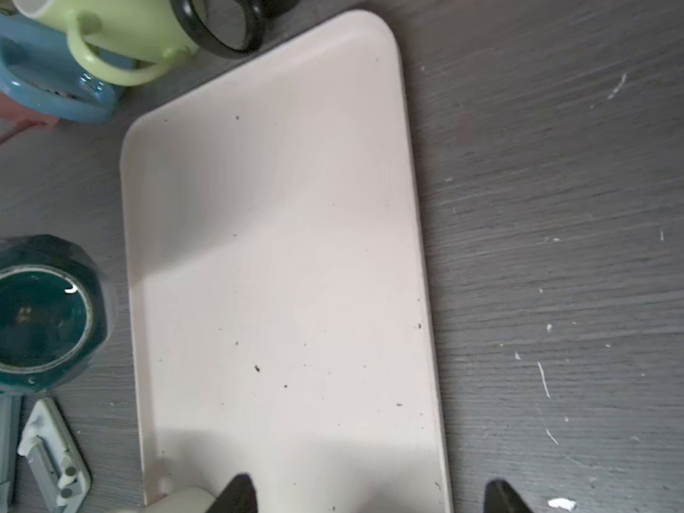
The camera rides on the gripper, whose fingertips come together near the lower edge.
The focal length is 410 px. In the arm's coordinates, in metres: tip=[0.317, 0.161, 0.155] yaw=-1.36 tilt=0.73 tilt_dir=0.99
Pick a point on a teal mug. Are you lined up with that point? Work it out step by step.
Teal mug: at (16, 317)
Where the gripper would land if it went straight down: (510, 372)
Error right in the image ≈ -0.189 m
Error up in the image ≈ 0.031 m
Image right, in the arm's axes = (cos(yaw), sin(yaw)) = (cos(-1.36), sin(-1.36)) = (0.209, -0.978)
Image up, in the arm's axes = (-sin(yaw), cos(yaw)) = (0.978, 0.209)
Move = error right * image right + error up * image up = -0.189 * (0.209, -0.978) + 0.031 * (0.978, 0.209) = (-0.009, 0.191) m
New position = tip + move = (0.317, 0.161) + (-0.009, 0.191) = (0.308, 0.352) m
Length of the move = sqrt((-0.009)^2 + 0.191^2) = 0.191 m
Lined up (within 0.02 m)? 0.191 >= 0.02, so no
